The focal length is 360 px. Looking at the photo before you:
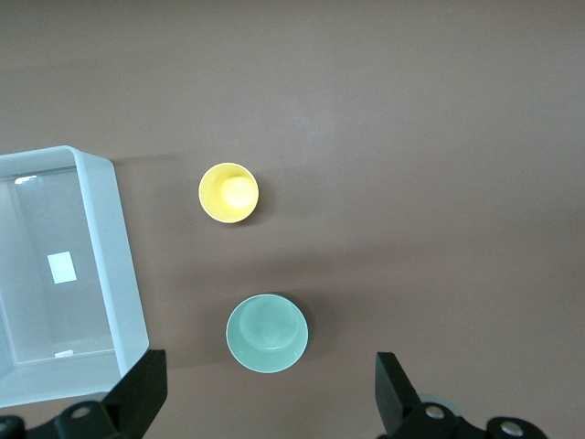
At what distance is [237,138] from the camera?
0.52 meters

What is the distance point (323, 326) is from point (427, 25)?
0.47 metres

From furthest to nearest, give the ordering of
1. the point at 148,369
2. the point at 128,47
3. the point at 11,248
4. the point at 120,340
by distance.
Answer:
the point at 11,248, the point at 128,47, the point at 120,340, the point at 148,369

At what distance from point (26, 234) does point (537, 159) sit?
78.5cm

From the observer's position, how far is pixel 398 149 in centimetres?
52.3

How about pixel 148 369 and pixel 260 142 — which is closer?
pixel 148 369

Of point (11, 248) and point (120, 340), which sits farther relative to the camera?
point (11, 248)

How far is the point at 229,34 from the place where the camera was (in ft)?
1.64

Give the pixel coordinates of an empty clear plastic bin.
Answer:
[114,248]

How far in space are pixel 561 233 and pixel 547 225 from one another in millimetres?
27

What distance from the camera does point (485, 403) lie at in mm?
580

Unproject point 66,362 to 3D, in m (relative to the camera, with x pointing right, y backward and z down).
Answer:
(-0.362, -0.555, 0.220)

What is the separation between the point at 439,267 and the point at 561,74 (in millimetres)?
328

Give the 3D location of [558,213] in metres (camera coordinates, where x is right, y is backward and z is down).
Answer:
(0.402, -0.537, -0.015)

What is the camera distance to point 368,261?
21.57 inches

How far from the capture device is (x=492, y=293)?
0.56 metres

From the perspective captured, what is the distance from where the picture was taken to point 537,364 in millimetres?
573

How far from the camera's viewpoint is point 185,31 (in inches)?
19.67
